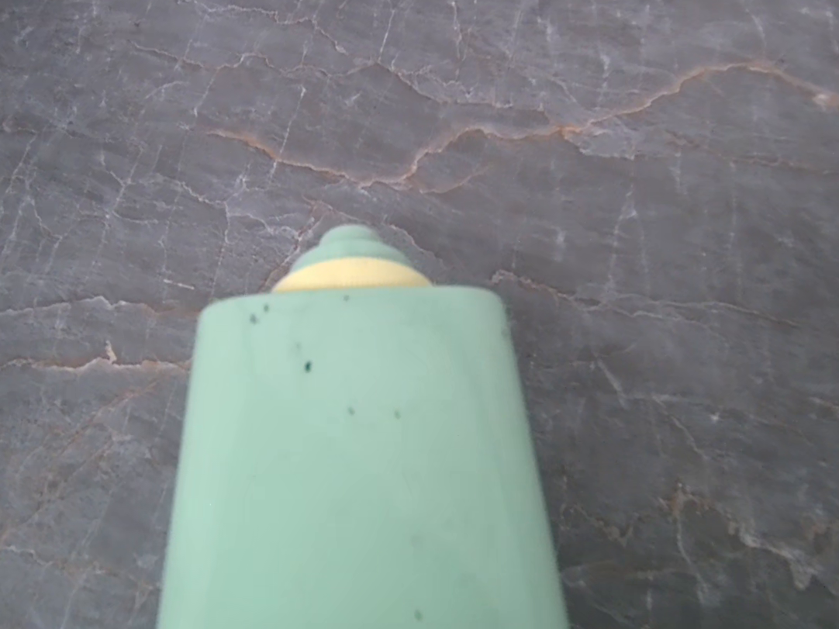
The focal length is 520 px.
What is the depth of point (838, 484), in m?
0.143
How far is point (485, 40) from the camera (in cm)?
21.6
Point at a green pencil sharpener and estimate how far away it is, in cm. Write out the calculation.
Pixel: (358, 484)
Edge pixels: (170, 526), (547, 511)
Size in the image = √((547 - 170)² + (526 - 511)²) = 377 px
Physical size ≈ 5.0 cm
Distance from the camera = focal length · physical size / size in the image = 520 · 5.0 / 377 = 6.9 cm
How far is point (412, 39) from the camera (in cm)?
21.9
